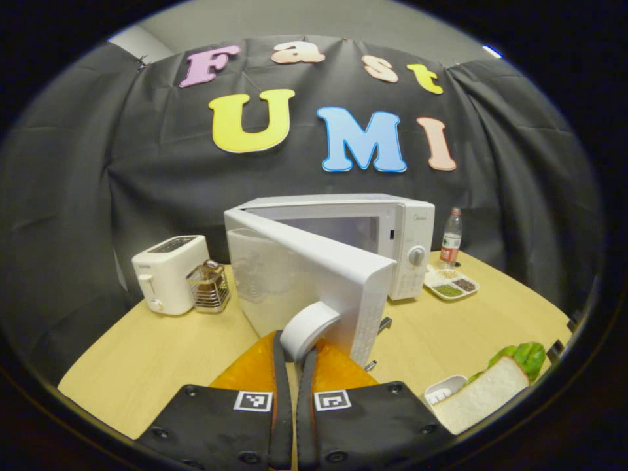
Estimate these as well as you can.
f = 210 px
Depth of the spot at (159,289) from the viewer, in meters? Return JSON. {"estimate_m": 0.372}
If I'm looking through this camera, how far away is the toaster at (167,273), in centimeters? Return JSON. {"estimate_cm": 37.7}
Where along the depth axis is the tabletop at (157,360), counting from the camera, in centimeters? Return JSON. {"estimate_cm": 24.6}
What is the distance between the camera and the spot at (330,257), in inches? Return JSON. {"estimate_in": 5.0}
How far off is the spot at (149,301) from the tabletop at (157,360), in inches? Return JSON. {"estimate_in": 7.7}
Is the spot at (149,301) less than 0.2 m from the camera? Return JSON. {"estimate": false}
